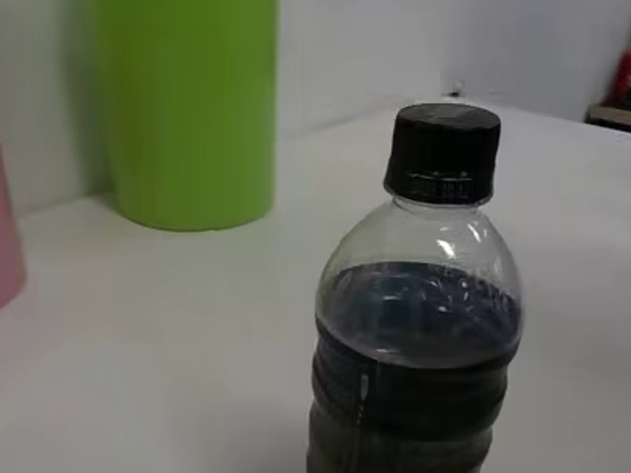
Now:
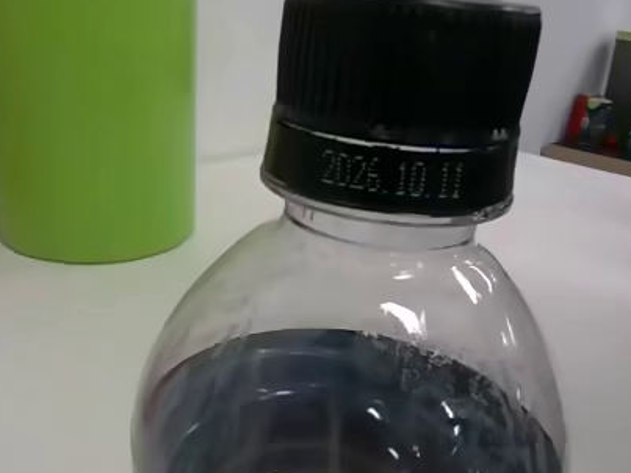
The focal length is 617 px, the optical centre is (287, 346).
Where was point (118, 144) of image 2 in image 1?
[217, 135]
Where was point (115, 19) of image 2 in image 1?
[217, 38]
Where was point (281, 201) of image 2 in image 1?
[342, 173]
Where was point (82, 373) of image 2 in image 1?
[204, 311]
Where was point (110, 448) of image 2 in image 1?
[234, 360]
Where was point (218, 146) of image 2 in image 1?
[285, 126]
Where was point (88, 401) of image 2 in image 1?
[213, 330]
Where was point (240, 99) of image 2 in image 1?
[303, 84]
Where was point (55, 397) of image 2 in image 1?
[189, 327]
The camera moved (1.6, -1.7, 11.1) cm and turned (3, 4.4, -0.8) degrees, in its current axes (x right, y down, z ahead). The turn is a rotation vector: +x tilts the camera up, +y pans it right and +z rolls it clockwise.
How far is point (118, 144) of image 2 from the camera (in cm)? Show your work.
Match in image 1: (217, 135)
Lens distortion: small
Without the rotation = (217, 135) rotated by (-3, -4.4, 0.8) degrees = (173, 167)
Parallax in x = 173 - 118 = 55 px
Pixels from centre = 173 - 287 = -114 px
Depth = (focal length * move right - pixels from centre * move ahead) / parallax = (617 * 1.6 - (-114) * 11.1) / 55 = (987.2 - (-1265.4)) / 55 = 2252.6 / 55 = 41.0 cm
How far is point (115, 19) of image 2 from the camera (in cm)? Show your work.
Match in image 1: (217, 38)
Lens distortion: small
Without the rotation = (217, 38) rotated by (-3, -4.4, 0.8) degrees = (175, 73)
Parallax in x = 175 - 115 = 60 px
Pixels from centre = 175 - 287 = -112 px
Depth = (focal length * move right - pixels from centre * move ahead) / parallax = (617 * 1.6 - (-112) * 11.1) / 60 = (987.2 - (-1243.2)) / 60 = 2230.4 / 60 = 37.2 cm
